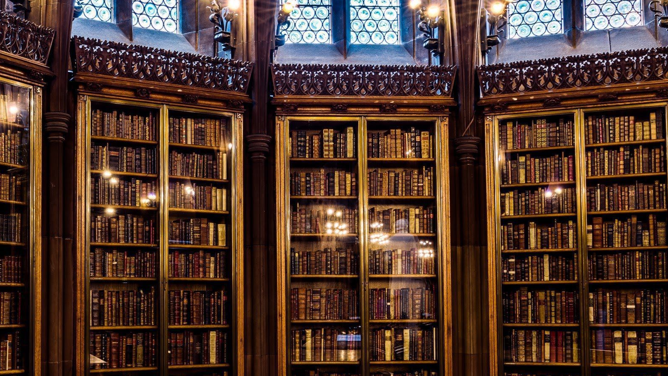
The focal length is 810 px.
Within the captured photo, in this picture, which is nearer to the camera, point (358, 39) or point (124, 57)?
point (124, 57)

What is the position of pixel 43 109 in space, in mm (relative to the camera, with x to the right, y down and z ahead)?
(-1910, -522, 5149)

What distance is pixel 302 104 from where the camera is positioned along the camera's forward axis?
6.24 metres

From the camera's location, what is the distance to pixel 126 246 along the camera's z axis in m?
5.44

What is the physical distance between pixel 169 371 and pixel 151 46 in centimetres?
241

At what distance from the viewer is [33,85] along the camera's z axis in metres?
5.07

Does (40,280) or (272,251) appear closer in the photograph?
(40,280)

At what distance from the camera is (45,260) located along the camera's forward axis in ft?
16.5

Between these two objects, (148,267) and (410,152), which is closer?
(148,267)

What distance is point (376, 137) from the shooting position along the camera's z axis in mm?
6496

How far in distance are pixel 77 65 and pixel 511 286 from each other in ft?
11.9

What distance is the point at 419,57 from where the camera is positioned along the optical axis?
23.0 feet

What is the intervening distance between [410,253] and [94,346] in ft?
8.23

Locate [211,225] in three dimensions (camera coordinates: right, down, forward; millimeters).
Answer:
(-906, 277, 5846)

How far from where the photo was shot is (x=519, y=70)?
21.4ft

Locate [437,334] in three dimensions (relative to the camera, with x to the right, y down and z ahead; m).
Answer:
(0.77, 1.13, 6.29)

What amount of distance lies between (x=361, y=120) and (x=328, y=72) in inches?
17.5

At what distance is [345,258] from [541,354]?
64.3 inches

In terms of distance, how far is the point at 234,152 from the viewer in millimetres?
5981

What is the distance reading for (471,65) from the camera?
6597 mm

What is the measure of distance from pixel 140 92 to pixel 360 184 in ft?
5.94
